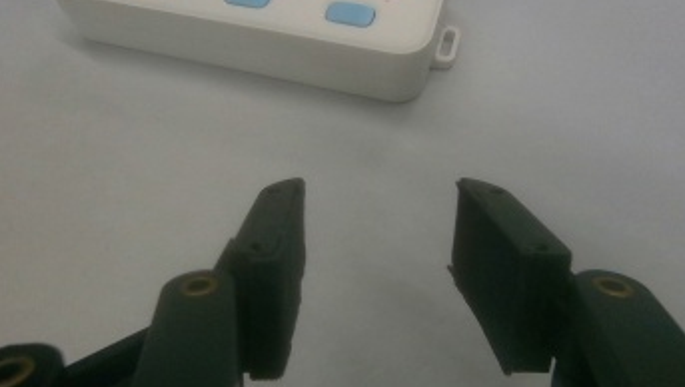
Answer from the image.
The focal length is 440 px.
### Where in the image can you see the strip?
(260, 14)

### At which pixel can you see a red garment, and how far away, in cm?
I don't see any red garment in this image.

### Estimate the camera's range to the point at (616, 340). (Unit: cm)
In this image, the depth of the point at (616, 340) is roughly 5.7 centimetres.

